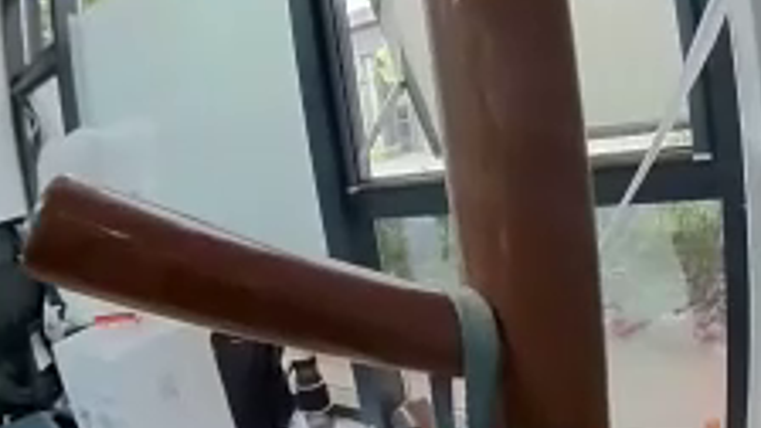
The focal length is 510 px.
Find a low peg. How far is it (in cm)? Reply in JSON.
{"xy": [229, 273], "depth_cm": 7.8}
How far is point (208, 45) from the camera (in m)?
1.572
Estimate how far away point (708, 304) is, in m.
1.026
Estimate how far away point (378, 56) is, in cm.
143.7
